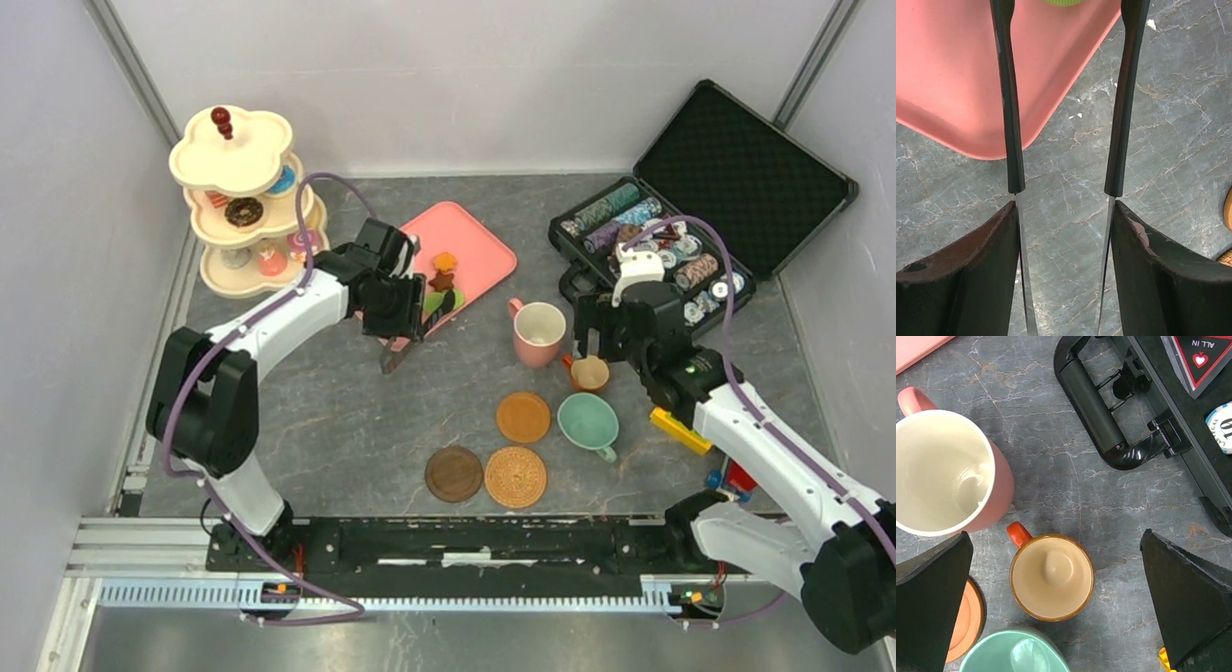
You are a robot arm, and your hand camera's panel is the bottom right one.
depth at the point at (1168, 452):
24.3 centimeters
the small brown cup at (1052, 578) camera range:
27.6 centimeters
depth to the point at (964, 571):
13.8 centimeters
